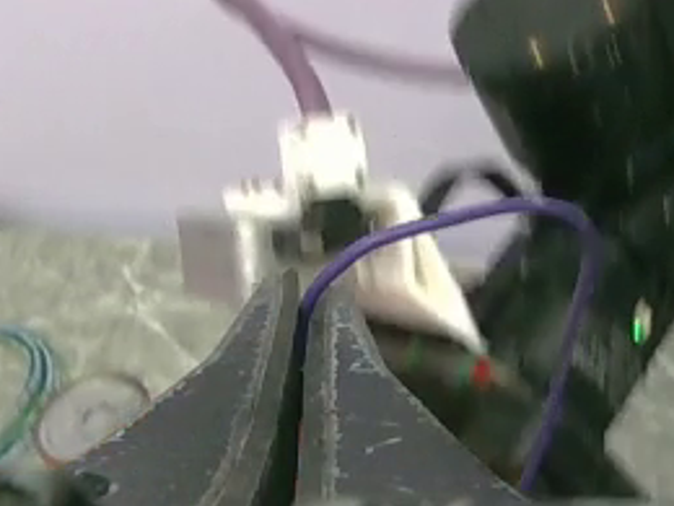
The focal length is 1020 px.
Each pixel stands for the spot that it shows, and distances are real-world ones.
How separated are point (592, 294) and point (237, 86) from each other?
1.838ft

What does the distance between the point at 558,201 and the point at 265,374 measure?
20.1 cm

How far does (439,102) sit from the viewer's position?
0.77 m

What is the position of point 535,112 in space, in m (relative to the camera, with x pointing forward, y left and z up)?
(0.269, -0.053, 0.038)

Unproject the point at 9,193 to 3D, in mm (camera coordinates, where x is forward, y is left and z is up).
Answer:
(958, 309, 57)

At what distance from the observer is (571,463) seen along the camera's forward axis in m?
0.24

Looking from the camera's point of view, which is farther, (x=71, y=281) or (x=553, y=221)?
(x=71, y=281)

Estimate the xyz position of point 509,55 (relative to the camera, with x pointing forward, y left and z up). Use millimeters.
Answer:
(261, -45, 51)

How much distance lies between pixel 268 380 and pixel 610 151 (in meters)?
0.20

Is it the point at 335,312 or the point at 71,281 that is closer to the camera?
the point at 335,312

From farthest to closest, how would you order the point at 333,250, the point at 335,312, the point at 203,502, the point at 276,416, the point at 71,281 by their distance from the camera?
1. the point at 71,281
2. the point at 333,250
3. the point at 335,312
4. the point at 276,416
5. the point at 203,502

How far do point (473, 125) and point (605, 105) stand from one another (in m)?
0.51

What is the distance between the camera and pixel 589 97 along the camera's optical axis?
26.3cm

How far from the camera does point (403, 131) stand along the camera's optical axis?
79.3cm

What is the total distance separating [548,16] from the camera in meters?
0.26

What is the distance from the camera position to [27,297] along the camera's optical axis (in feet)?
2.73

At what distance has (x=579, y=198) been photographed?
0.29 m

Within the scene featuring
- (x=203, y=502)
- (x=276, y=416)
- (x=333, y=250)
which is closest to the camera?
(x=203, y=502)

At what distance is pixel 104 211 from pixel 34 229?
2.54 inches

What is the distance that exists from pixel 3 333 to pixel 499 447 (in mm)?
631

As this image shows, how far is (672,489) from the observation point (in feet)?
2.00

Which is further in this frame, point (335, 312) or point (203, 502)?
point (335, 312)

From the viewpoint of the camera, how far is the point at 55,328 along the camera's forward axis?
797 millimetres
